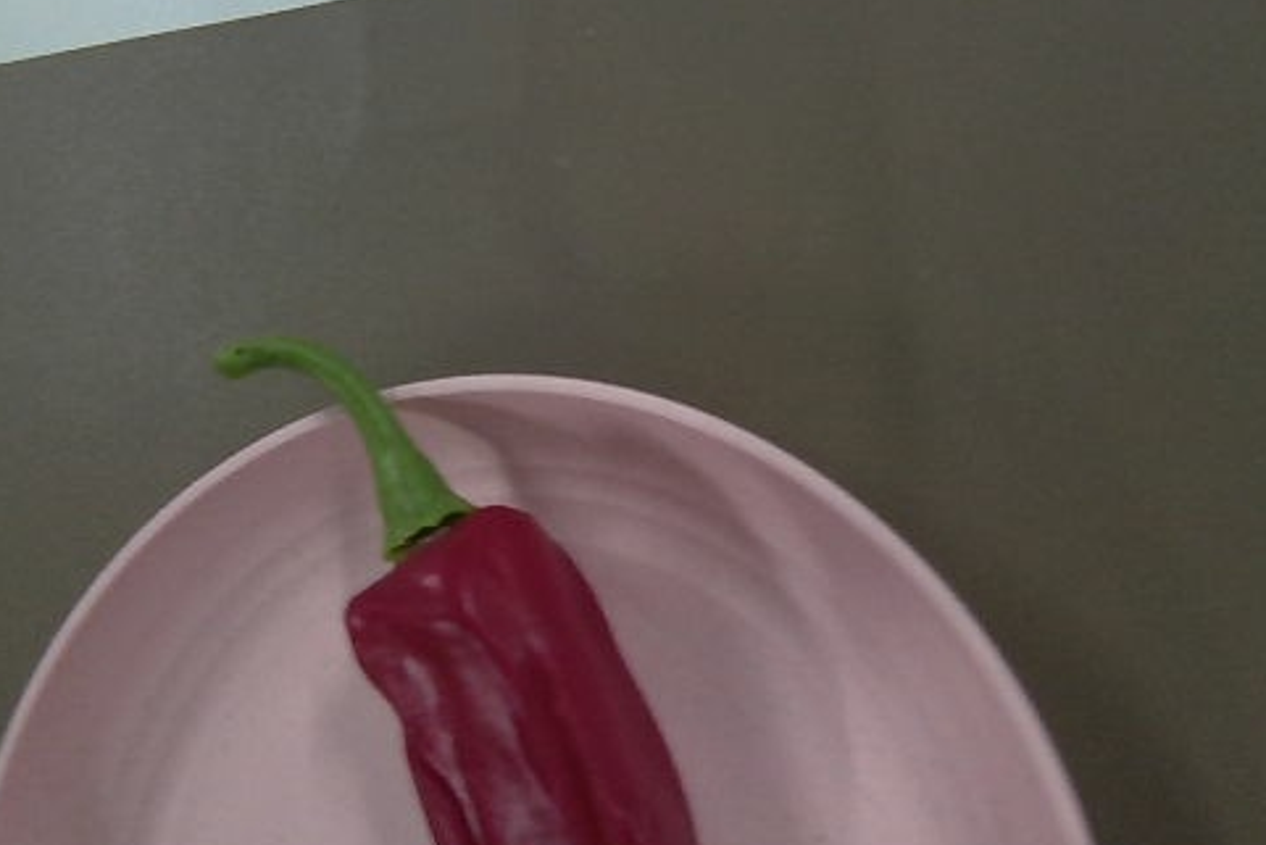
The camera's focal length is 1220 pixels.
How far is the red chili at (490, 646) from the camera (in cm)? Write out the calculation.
Actual size ≈ 3.5 cm
Opposite edges: (382, 692), (596, 602)
Size in the image = √((596 − 382)² + (692 − 602)²) = 232 px
Distance from the camera = focal length × actual size ÷ size in the image = 1220 × 3.5 ÷ 232 = 18.4 cm
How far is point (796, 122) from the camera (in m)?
0.236
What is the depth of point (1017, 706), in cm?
17.7
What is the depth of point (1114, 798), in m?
0.195
